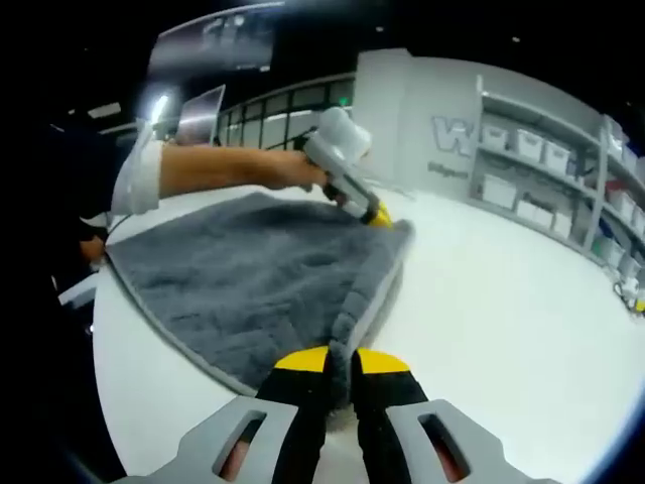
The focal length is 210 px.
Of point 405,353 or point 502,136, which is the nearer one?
point 405,353

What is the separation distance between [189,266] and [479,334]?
280 millimetres

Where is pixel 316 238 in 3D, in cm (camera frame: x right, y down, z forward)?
(-2.2, -1.5, 25.4)

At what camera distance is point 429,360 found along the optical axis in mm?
125

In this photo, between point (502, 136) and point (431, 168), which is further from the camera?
point (431, 168)

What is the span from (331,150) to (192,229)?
0.216 m

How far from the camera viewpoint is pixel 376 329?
153 mm

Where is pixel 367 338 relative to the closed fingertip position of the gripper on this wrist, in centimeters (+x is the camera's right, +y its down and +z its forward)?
(1.2, 0.8, 1.7)

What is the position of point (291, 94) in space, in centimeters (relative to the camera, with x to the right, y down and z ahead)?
(-95.1, -339.4, 366.4)

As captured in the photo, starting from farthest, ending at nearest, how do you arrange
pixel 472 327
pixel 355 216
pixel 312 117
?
pixel 312 117
pixel 355 216
pixel 472 327

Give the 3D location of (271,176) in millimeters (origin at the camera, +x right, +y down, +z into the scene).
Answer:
(-82, -95, 256)

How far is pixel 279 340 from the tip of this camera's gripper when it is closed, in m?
0.047

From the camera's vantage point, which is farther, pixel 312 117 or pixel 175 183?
pixel 312 117

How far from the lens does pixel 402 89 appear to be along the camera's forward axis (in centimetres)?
205.5

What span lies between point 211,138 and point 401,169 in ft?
8.184

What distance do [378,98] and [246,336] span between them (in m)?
3.022

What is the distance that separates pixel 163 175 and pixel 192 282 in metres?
0.150

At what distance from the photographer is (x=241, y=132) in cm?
479.3

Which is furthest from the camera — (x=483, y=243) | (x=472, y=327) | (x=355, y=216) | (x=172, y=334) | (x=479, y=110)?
(x=479, y=110)

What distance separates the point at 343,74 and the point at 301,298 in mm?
4096

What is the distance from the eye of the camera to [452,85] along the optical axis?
5.848 feet

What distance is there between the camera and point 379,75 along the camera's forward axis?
2.100m

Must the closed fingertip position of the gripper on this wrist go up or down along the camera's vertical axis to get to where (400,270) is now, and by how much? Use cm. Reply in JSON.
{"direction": "up", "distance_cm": 3.2}

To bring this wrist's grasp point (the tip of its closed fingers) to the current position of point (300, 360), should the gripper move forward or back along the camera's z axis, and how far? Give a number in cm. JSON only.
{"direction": "back", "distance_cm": 3.7}

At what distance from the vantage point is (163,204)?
42.1cm

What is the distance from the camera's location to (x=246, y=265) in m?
0.193

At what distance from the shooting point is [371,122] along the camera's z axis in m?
2.425
